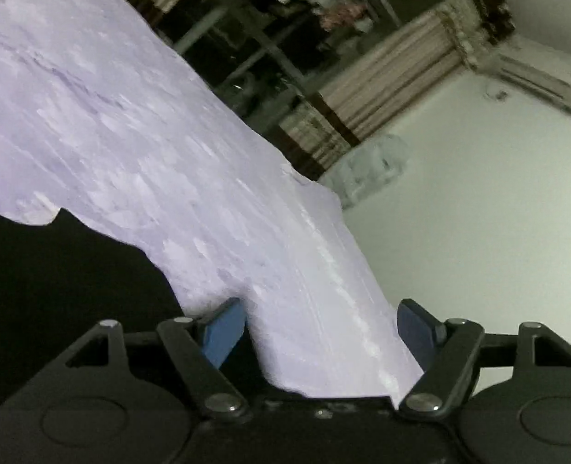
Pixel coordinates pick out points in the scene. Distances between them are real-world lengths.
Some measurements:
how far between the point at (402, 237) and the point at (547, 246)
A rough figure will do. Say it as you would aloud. eighty-six centimetres
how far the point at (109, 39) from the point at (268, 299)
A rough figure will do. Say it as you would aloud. seventy-seven centimetres
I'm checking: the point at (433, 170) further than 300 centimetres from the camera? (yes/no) no
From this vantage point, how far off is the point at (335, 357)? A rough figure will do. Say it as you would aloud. sixty-two centimetres
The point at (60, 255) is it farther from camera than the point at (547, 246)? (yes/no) no
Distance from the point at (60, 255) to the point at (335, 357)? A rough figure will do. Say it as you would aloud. fifty centimetres
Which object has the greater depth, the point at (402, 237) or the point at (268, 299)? the point at (402, 237)
